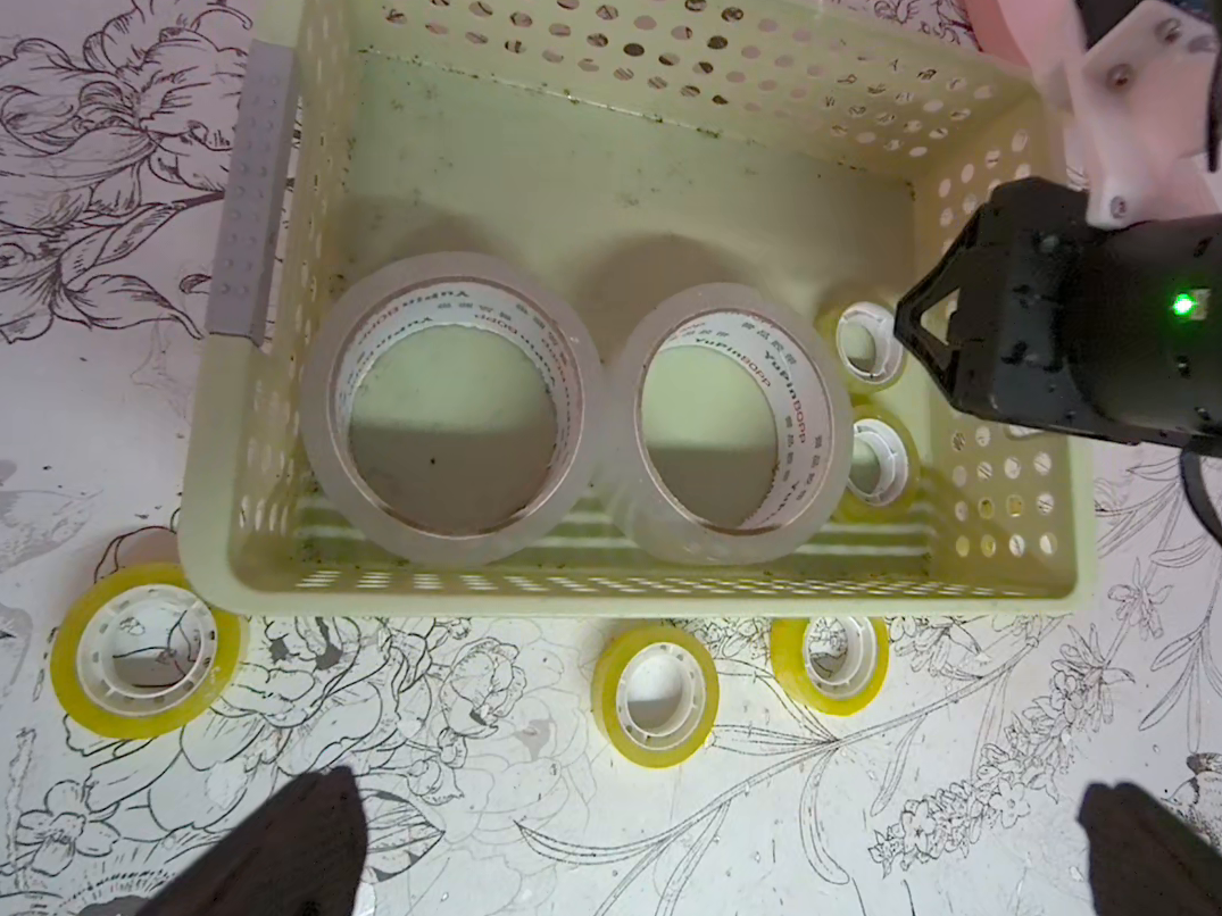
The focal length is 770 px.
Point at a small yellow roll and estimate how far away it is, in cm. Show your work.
Position in the image: (829, 659)
Edges: (772, 666), (887, 666)
Size in pixels = 887 - 772 = 115 px
True size: about 5.0 cm
Depth = focal length * true size / size in pixels = 770 * 5.0 / 115 = 33.5 cm
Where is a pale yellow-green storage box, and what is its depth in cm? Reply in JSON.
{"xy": [579, 105], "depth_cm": 33.6}
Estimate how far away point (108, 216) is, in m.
0.27
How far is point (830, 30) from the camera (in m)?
0.30
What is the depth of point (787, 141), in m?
0.36
